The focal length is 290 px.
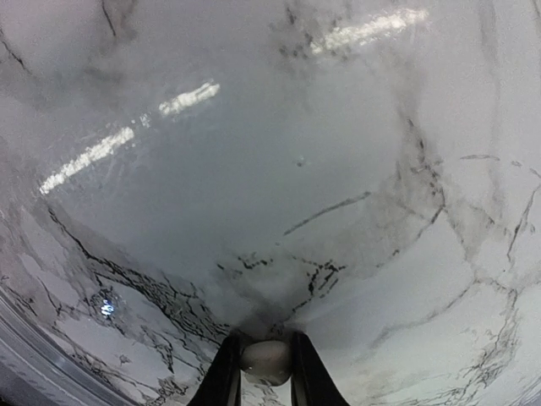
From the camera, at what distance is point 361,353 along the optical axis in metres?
0.10

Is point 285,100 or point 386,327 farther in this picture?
point 386,327

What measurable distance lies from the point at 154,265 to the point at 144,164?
30 millimetres

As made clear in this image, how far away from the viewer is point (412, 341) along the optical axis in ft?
0.32

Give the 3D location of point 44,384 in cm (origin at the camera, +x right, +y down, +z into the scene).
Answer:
(-16.7, 13.9, 14.7)

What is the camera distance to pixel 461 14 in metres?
0.04

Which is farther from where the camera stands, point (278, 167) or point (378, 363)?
point (378, 363)

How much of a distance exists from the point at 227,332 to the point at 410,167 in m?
0.07

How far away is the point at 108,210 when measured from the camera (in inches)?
2.65

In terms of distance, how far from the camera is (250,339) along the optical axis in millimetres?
92

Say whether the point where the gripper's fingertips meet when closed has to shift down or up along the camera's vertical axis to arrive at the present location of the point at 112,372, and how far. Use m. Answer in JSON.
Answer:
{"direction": "down", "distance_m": 0.032}

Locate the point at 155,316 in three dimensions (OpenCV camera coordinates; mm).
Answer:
(-36, 38, 87)

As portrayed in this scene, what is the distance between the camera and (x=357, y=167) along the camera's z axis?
2.43 inches

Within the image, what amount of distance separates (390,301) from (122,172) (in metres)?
0.09

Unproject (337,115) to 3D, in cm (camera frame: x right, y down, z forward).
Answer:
(1.5, -1.7, 5.6)

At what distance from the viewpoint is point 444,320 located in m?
0.09

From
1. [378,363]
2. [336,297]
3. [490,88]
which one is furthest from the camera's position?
[378,363]

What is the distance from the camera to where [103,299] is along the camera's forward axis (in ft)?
0.28

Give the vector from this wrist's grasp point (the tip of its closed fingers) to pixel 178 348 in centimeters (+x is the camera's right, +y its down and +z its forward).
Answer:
(-3.3, 0.3, 0.3)

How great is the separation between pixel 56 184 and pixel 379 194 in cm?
8.2

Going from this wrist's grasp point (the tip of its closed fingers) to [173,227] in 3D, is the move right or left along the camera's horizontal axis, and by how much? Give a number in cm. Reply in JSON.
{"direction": "left", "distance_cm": 2.3}

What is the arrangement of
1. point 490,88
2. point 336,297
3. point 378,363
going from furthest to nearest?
point 378,363 → point 336,297 → point 490,88

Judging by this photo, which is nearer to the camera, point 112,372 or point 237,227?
point 237,227

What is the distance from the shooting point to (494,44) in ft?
0.15

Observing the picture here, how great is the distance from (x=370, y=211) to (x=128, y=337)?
96 millimetres

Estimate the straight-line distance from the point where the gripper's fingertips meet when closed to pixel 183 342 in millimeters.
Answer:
30

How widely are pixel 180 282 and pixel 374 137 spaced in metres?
0.06
